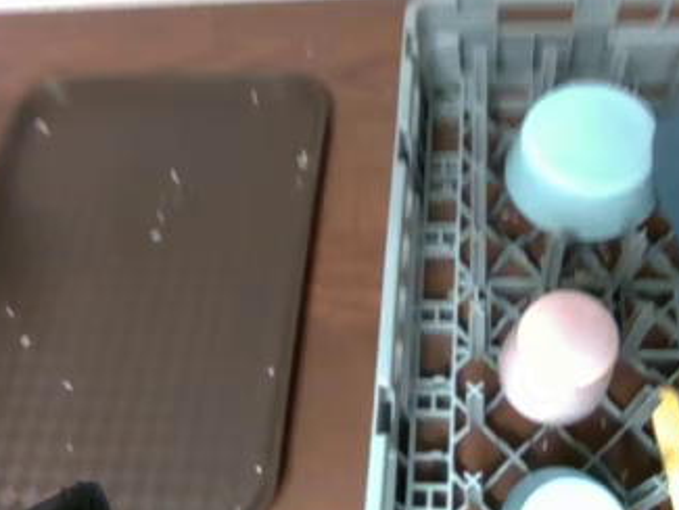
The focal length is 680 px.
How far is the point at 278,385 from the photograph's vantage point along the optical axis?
1.692 ft

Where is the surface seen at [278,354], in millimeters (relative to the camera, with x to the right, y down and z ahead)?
(-44, 76, 528)

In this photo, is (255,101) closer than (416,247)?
No

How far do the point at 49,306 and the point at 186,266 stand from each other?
116 mm

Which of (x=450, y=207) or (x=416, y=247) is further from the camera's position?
(x=450, y=207)

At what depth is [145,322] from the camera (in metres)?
0.563

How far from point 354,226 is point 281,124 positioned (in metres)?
0.128

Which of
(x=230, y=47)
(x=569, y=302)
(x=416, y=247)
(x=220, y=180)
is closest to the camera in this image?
(x=569, y=302)

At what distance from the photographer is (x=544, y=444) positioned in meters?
0.450

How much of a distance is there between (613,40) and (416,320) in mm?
276

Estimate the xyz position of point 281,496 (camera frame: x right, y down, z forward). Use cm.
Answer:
(-4.0, 17.1, 48.2)

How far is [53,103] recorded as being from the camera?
2.255ft

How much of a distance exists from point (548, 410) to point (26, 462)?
15.18 inches

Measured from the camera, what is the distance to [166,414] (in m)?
0.524

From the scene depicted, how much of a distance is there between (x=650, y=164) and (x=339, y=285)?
251mm

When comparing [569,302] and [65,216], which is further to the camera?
[65,216]

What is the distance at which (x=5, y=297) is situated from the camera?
0.599 m

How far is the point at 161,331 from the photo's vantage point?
55.6 centimetres

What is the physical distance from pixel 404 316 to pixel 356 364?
0.255 feet

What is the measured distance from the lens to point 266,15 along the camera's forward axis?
696 millimetres

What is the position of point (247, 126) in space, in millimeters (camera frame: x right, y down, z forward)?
(-80, -115, 633)

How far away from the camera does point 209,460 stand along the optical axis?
0.502m

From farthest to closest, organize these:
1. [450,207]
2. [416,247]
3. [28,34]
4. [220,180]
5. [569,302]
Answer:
1. [28,34]
2. [220,180]
3. [450,207]
4. [416,247]
5. [569,302]
